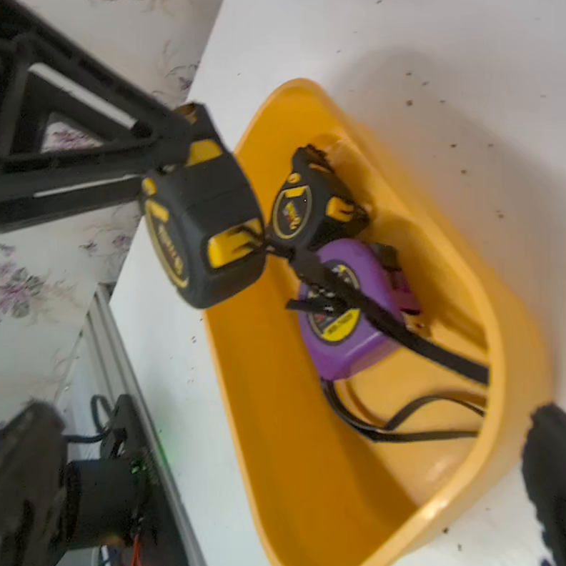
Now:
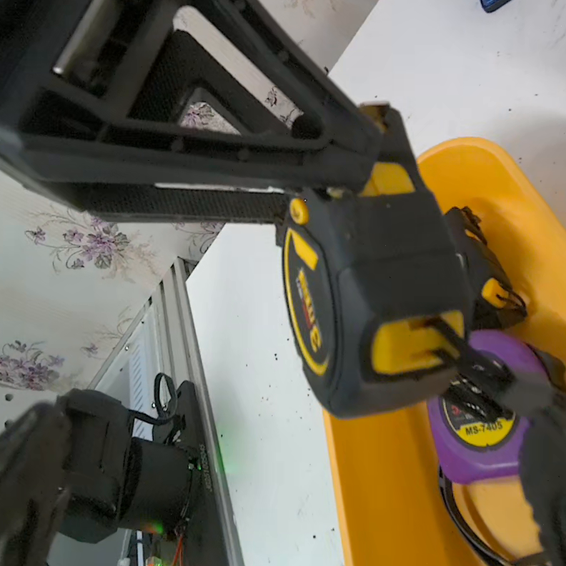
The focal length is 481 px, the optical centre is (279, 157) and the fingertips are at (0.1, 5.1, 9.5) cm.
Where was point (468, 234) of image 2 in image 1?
[313, 167]
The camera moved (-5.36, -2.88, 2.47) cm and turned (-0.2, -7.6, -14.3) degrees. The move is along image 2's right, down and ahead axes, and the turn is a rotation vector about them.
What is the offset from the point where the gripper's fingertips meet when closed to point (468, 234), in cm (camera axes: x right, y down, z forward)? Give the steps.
Same point in image 1: (313, 167)
Lens distortion: small
With the camera's turn undone = (313, 167) rotated by (0.2, 7.6, 14.3) degrees = (374, 182)
Parallax in x = 374 - 468 = -94 px
Pixels from centre = 374 - 279 = 95 px
Depth = (focal length * move right - pixels from centre * move ahead) / parallax = (481 * (-5.36) - 95 * 2.47) / (-94) = (-2578.16 - 234.65) / (-94) = -2812.81 / (-94) = 29.9 cm
Right of the camera ~ 11.8 cm
Down from the camera ~ 4.5 cm
From the fingertips = (right, down, depth) - fingertips = (11.8, 4.5, 29.9) - (0.1, 5.1, 9.5) = (11.7, -0.6, 20.4) cm
Would closing now pinch that exact spot? no
